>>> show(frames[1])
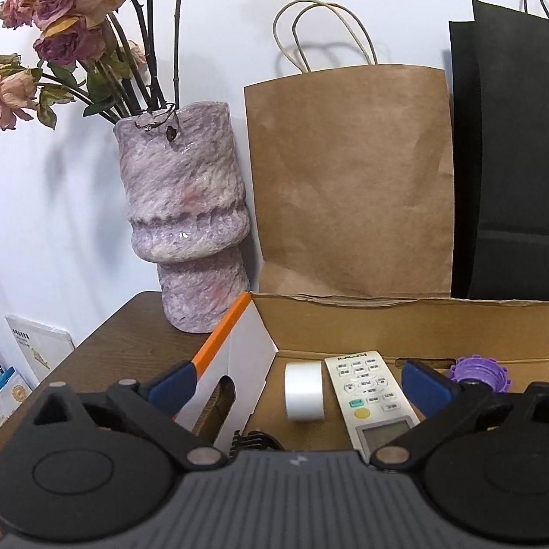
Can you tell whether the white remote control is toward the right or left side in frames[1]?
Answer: right
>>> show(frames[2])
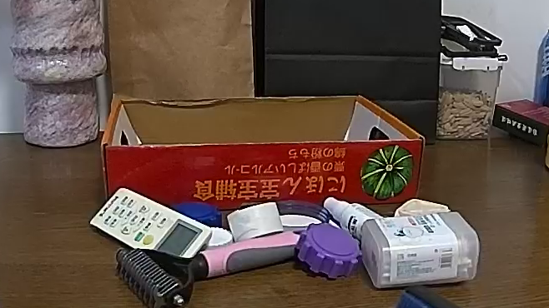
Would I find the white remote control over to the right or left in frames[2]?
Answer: left
